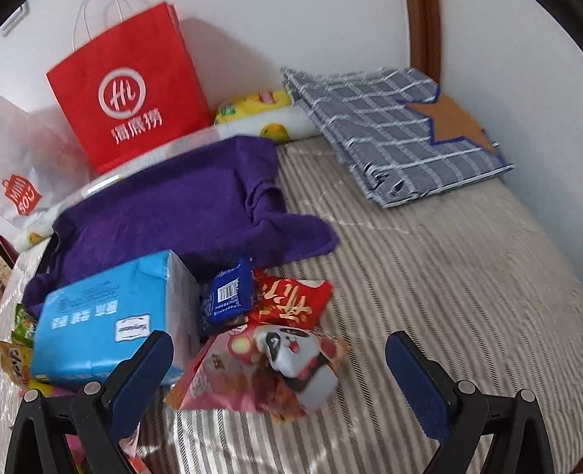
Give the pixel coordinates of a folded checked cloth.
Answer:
(388, 129)

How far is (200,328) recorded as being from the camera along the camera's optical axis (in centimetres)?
17.0

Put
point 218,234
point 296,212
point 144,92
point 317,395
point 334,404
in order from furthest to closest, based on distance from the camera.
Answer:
point 144,92, point 296,212, point 218,234, point 334,404, point 317,395

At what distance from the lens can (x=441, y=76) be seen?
409mm

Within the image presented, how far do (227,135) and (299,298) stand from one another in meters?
0.268

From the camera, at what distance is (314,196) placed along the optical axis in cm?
27.6

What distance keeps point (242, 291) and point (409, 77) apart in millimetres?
459

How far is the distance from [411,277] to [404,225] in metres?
0.059

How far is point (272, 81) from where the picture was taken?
0.440 m

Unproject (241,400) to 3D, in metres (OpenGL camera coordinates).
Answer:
(-0.025, -0.084, -0.110)

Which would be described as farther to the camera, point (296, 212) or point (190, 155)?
point (190, 155)

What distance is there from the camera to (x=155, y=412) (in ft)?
0.443

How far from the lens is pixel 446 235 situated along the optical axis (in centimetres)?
21.6

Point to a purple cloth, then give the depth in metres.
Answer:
[168,216], 0.283 metres

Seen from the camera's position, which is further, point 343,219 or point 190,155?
point 190,155

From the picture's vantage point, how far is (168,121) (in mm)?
341

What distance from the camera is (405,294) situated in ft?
0.596

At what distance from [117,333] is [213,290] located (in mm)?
75

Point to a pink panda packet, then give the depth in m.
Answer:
(267, 370), 0.112 m

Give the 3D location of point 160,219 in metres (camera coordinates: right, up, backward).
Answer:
(-0.157, 0.023, -0.281)
